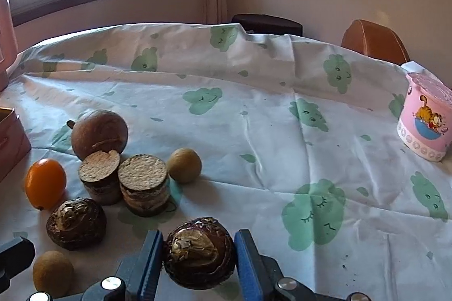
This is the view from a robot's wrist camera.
If someone meant to list the dark wrinkled fruit seen at (199, 254) and the brown round fruit seen at (103, 130) from right to left but mistakenly went left to right, which would they name first, the dark wrinkled fruit seen at (199, 254) or the brown round fruit seen at (103, 130)?
[A] the dark wrinkled fruit [B] the brown round fruit
[B] the brown round fruit
To crop the dark wrinkled fruit seen at (199, 254) out of the photo while keeping the brown round fruit seen at (103, 130), which edge should you trim from: bottom or top?
[A] top [B] bottom
[B] bottom
Right or left: which direction should I push the pink tin box seen at (4, 144) to close its gap with the photo's centre line?
[A] right [B] left
[A] right
False or true: from the camera, it is false that the brown round fruit seen at (103, 130) is right of the dark wrinkled fruit seen at (199, 254)?
[A] true [B] false
[A] true
Under the rule 'ignore the dark wrinkled fruit seen at (199, 254) unless it is the nearer of it and the brown round fruit seen at (103, 130) to the lens', is the dark wrinkled fruit seen at (199, 254) ignored?
[A] yes [B] no
[B] no
